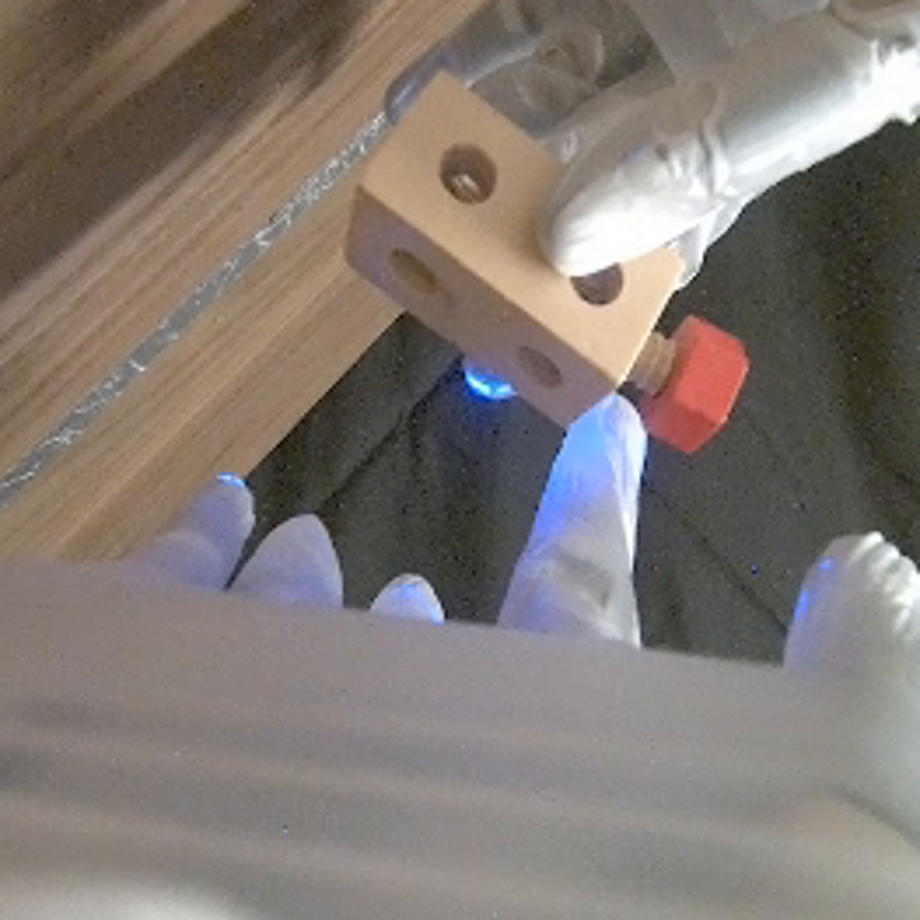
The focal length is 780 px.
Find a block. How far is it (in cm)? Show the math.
Pixel: (505, 236)
Edges: (374, 151), (634, 353)
Span in the image = √((634 - 374)² + (353 - 151)²) = 329 px
True span ≈ 6.3 cm
Distance from the camera = focal length × true span / span in the image = 780 × 6.3 / 329 = 14.9 cm
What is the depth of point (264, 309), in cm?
35.5
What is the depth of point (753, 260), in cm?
65.8
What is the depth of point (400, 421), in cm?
57.0
